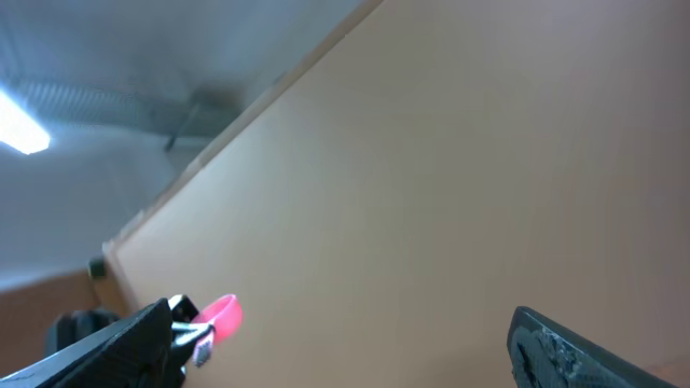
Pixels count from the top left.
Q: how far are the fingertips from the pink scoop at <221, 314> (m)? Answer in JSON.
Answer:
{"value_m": 0.42}
